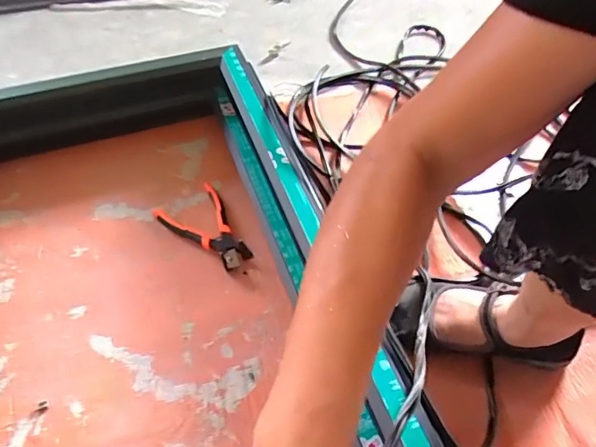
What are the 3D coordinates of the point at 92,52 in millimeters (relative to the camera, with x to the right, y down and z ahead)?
(-457, -379, 1061)

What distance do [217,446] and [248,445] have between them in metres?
0.04

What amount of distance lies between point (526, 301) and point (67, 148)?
74.5 cm

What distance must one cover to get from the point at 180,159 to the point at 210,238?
0.19m

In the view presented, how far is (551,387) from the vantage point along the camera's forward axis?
579 mm

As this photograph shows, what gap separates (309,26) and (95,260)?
27.72 inches

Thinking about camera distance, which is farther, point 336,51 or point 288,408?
point 336,51

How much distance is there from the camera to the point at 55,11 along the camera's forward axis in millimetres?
1082

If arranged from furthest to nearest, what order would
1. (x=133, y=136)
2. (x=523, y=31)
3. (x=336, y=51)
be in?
1. (x=336, y=51)
2. (x=133, y=136)
3. (x=523, y=31)

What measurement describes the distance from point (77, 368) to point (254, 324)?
224 millimetres

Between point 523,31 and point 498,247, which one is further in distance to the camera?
point 498,247

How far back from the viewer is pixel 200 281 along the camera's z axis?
26.24 inches

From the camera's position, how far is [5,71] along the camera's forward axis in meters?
0.99

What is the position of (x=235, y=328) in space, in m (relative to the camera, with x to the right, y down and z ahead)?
(-0.082, 0.138, 0.625)

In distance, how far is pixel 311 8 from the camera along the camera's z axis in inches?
43.81

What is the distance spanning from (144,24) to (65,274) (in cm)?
68.2

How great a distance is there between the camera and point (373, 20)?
108.4 centimetres

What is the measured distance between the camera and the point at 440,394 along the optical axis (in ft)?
2.01

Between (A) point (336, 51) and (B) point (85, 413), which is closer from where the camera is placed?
(B) point (85, 413)

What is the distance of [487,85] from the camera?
273 mm

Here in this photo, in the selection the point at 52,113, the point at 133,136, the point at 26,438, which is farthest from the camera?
the point at 133,136

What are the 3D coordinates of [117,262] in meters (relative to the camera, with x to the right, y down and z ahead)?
(-0.260, 0.056, 0.688)

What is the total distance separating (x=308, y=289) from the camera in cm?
30.4
